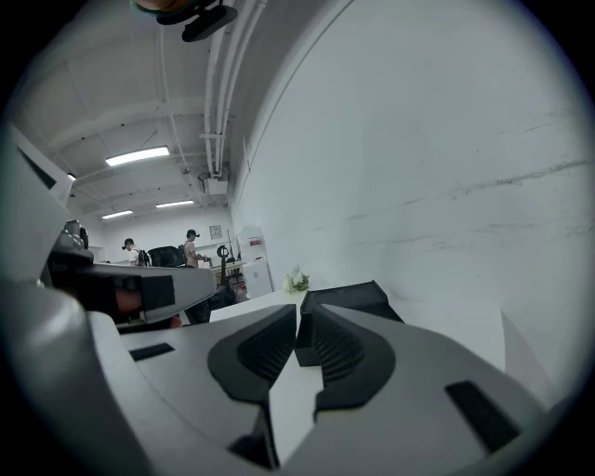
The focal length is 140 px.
Query: Which is the more distant of the spot at [333, 171] and the spot at [188, 127]?
Result: the spot at [188, 127]
Query: how far away is the spot at [362, 275] from the camera in this shot
I need it in cm. No need to be exact.
Result: 52 centimetres
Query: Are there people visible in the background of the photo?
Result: Yes, people are visible in the background on the left side.
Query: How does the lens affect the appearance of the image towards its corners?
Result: The wide-angle lens produces a curved, distorted view with dark corners.
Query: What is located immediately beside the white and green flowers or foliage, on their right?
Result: A black object with a flat, angular shape is immediately to the right of the flowers or foliage.
Query: Which is farther out, the spot at [354, 251] or the spot at [323, 268]?
Result: the spot at [323, 268]
Query: What is the depth value of the spot at pixel [352, 300], in cm? No need to be exact.
Result: 37 centimetres
